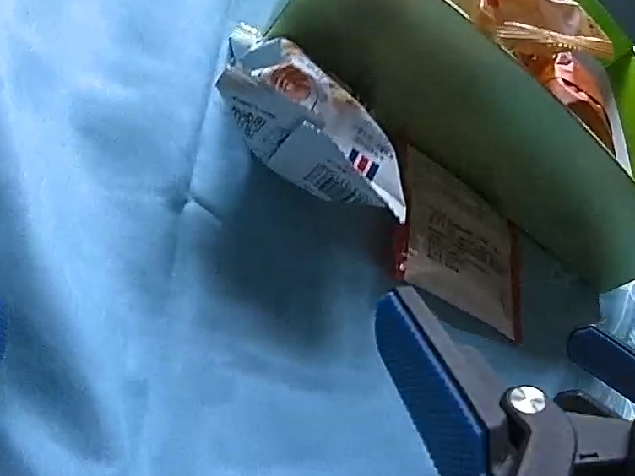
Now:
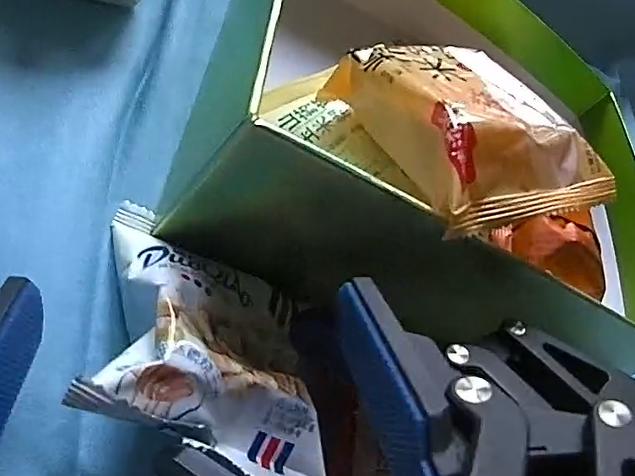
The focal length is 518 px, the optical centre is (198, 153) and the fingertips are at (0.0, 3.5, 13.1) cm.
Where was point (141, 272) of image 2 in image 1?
[259, 46]
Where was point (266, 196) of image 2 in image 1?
out of view
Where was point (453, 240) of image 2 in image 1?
[484, 44]
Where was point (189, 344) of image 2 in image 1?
[305, 65]
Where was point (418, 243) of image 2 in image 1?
[461, 61]
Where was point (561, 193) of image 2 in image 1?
[566, 38]
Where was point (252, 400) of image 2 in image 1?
[350, 116]
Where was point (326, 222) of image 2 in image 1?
[394, 25]
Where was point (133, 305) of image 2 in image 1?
[252, 61]
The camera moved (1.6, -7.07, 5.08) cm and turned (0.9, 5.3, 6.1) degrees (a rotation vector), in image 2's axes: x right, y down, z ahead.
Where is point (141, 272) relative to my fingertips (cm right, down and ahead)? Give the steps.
Match in image 1: (259, 46)
Lens distortion: small
With the camera's turn undone = (259, 46) rotated by (-0.9, -5.3, -6.1) degrees = (200, 52)
Shift in y = 52 − 272 = -220 px
Pixels from centre = 52 − 153 = -101 px
Depth = (focal length × move down − pixels from centre × move ahead) ÷ shift = (518 × (-7.07) − (-101) × 5.08) ÷ (-220) = (-3662.26 − (-513.08)) ÷ (-220) = -3149.18 ÷ (-220) = 14.3 cm
Right of the camera = (x − centre x) × depth ÷ focal length = (141 − 198) × 14.3 ÷ 518 = -1.6 cm
Down from the camera = (y − centre y) × depth ÷ focal length = (272 − 153) × 14.3 ÷ 518 = 3.3 cm
Offset = (right, down, depth) − fingertips = (-1.6, 3.3, 14.3) − (0.0, 3.5, 13.1) = (-1.6, -0.2, 1.2) cm
Is that point where the fingertips would close? maybe
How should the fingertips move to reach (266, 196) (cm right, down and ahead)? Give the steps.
Match in image 1: out of view, so can't triangulate
Depth ≈ 13.3 cm
Right of the camera = (x − centre x) × depth ÷ focal length = (266 − 198) × 13.3 ÷ 518 = 1.7 cm
Down from the camera = (y − centre y) × depth ÷ focal length = (196 − 153) × 13.3 ÷ 518 = 1.1 cm
Offset = (right, down, depth) − fingertips = (1.7, 1.1, 13.3) − (0.0, 3.5, 13.1) = (1.7, -2.4, 0.2) cm
Is that point where the fingertips would close? no
